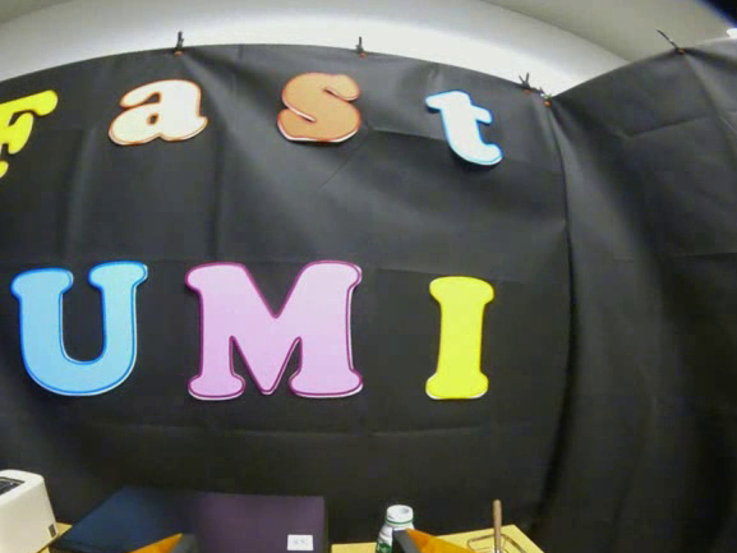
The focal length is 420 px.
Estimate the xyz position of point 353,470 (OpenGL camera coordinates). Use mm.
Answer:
(-22, -484, -826)

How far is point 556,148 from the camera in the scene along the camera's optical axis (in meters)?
1.22

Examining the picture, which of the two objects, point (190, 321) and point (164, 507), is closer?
point (164, 507)

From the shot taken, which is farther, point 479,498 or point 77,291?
point 479,498

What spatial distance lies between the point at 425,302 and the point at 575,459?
25.03 inches

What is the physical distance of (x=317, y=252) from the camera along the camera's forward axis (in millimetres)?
919

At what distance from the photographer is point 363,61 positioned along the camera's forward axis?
109.3 centimetres

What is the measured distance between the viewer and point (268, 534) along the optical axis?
15.35 inches

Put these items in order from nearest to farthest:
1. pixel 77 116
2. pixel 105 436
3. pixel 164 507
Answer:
pixel 164 507
pixel 105 436
pixel 77 116

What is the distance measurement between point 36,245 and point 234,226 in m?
0.48

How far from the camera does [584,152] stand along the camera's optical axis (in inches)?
44.51

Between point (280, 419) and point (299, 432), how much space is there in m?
0.05

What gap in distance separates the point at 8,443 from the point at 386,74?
1483mm

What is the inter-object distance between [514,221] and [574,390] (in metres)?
0.54

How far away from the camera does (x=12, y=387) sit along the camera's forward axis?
0.65 meters

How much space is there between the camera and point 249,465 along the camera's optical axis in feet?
2.52

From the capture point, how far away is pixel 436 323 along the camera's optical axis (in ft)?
3.15

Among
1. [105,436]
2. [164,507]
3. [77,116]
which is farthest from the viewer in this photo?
[77,116]

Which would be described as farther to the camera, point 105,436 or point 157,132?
point 157,132

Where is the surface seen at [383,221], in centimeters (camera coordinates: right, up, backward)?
(3.8, 14.9, -98.0)

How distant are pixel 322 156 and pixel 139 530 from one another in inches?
36.90

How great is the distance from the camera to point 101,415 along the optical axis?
70.5cm

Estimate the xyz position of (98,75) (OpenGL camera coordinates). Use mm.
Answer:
(-696, 718, -880)
